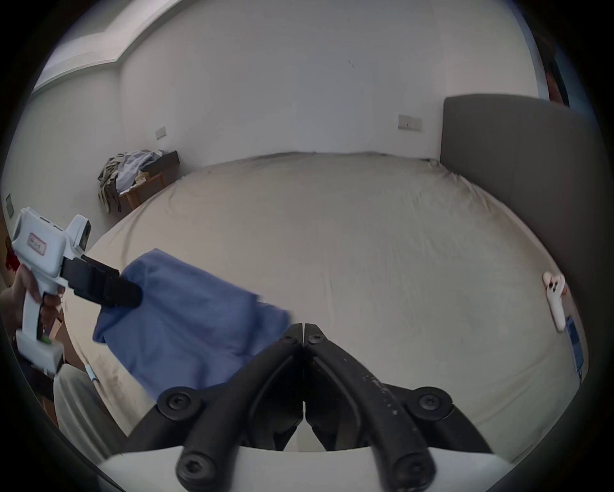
Which has the larger depth value, the spot at pixel [293, 229] or the spot at pixel [442, 191]? Answer: The spot at pixel [442, 191].
What's the camera's distance to the spot at pixel [257, 250]? (in mm) Answer: 354 mm.
Next, the distance between the spot at pixel [257, 250] and the spot at pixel [193, 116]. (in mm) Answer: 1612 mm.
Which of the spot at pixel [425, 195] and the spot at pixel [193, 116] is the camera farther from? Answer: The spot at pixel [193, 116].
Is the spot at pixel [365, 219] or is the spot at pixel [413, 192] the farther one from the camera? Answer: The spot at pixel [413, 192].
